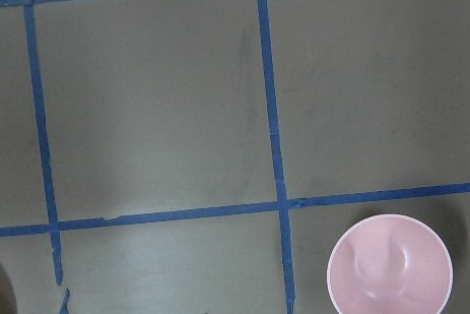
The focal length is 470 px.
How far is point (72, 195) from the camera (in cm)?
49.5
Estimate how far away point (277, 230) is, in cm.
49.7
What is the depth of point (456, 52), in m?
0.484
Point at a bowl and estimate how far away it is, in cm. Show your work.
Location: (390, 265)
Edge pixels: (327, 276), (452, 276)
Size in the image = 452 - 327 = 125 px
Real size ≈ 12.0 cm
Distance = focal length * real size / size in the image = 470 * 12.0 / 125 = 45.1 cm
